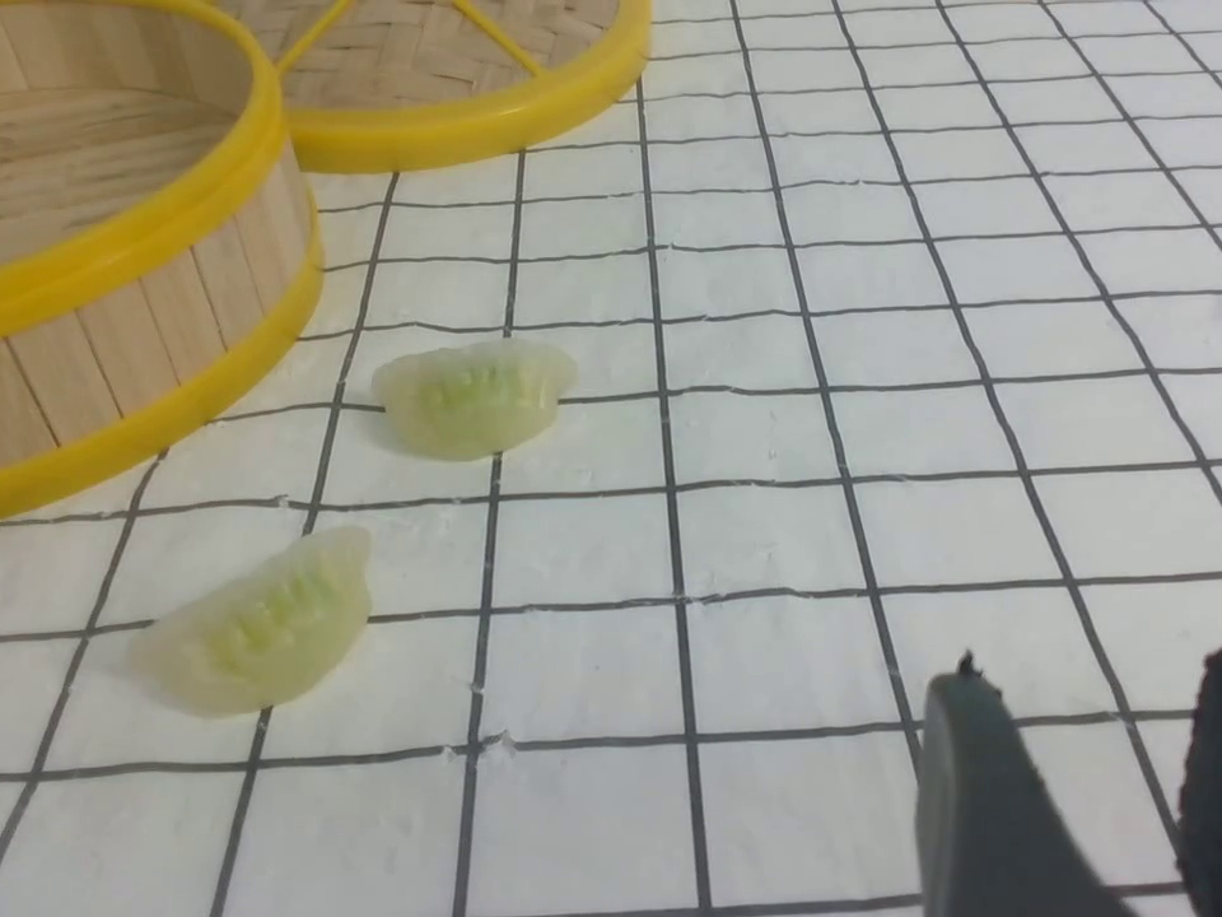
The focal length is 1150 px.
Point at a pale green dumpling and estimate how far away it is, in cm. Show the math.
Location: (470, 396)
Opposite edges: (387, 415), (572, 385)
Size in the image = √((572 - 387)² + (415 - 385)²) = 187 px
Actual size ≈ 5.2 cm
Depth = focal length × actual size / size in the image = 1150 × 5.2 / 187 = 32.0 cm
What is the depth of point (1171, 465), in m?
0.302
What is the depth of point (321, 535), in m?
0.290
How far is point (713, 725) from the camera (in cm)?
25.2
